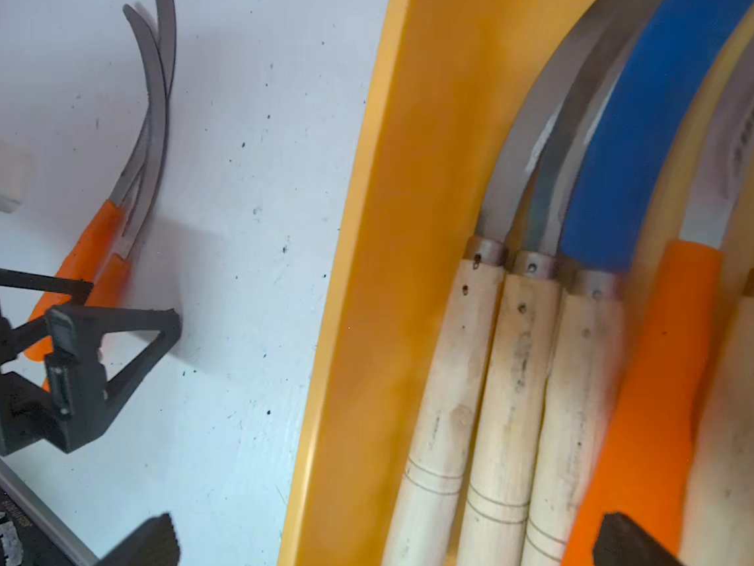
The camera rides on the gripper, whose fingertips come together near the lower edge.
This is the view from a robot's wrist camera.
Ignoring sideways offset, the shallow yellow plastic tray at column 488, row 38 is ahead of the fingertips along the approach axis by 13.2 cm.
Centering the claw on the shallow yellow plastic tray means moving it 3.6 cm to the right and 9.2 cm up.
